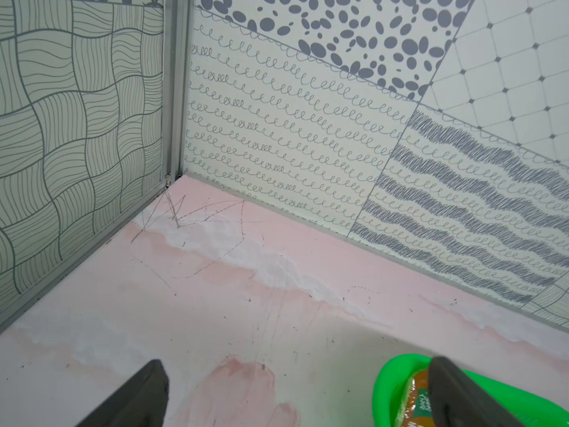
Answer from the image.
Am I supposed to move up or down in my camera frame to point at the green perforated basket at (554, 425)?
Down.
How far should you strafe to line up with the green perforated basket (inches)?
10.6 inches right.
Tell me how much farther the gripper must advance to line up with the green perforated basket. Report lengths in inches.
About 3.9 inches.
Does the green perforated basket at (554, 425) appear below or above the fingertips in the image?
Below.
